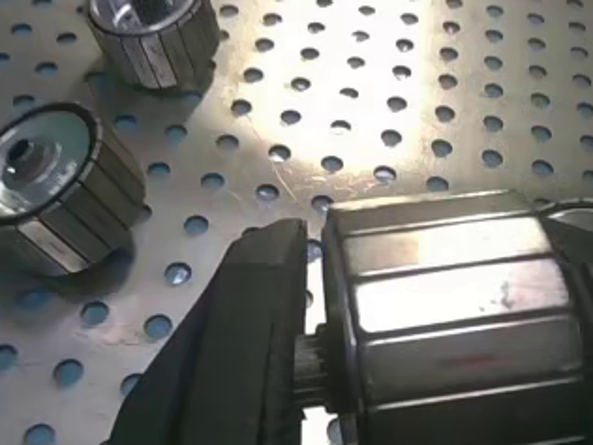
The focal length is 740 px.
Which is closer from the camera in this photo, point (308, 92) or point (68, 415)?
point (68, 415)

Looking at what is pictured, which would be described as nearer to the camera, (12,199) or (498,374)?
(498,374)

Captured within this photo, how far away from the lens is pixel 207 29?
21.5 centimetres

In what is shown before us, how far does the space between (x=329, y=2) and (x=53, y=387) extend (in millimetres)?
158

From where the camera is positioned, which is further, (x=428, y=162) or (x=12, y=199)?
(x=428, y=162)

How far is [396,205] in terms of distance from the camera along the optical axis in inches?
3.66

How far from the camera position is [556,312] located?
79 mm

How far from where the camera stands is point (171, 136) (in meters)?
0.213

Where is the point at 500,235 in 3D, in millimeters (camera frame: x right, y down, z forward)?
(24, 1, 86)

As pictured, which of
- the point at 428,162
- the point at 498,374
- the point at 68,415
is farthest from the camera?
the point at 428,162

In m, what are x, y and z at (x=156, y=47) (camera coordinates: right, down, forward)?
(-0.039, -0.049, 0.206)

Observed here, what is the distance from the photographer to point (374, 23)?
247mm

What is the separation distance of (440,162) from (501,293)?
0.439 feet

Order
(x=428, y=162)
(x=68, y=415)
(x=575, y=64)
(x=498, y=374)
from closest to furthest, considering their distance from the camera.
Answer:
(x=498, y=374) → (x=68, y=415) → (x=428, y=162) → (x=575, y=64)

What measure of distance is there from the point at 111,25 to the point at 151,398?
0.159m

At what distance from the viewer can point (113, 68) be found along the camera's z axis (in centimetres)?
22.6

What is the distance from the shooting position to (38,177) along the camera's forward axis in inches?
6.50

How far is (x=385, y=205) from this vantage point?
93 mm

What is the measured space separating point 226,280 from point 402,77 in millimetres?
164

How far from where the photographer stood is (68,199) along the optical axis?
0.521 feet

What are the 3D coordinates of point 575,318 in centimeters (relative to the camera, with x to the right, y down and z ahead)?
(3.0, 1.0, 7.8)

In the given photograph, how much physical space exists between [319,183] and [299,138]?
17mm
